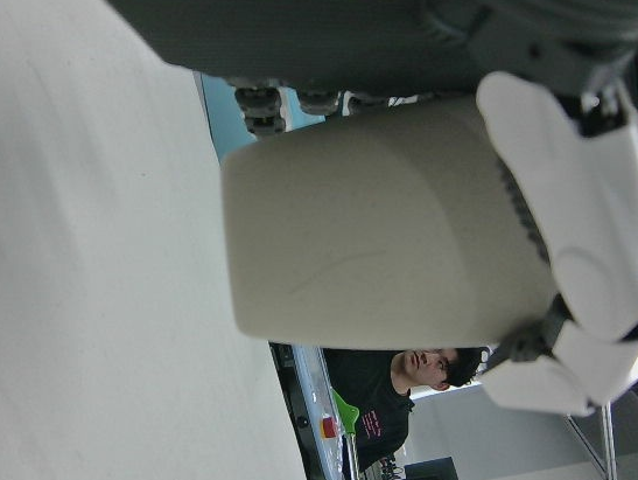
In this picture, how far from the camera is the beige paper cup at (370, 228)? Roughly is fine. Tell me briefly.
Estimated at 12 centimetres.
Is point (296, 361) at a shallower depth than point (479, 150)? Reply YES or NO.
NO.
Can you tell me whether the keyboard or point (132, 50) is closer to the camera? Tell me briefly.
The camera can't see the keyboard from here.
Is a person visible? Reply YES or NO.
YES.
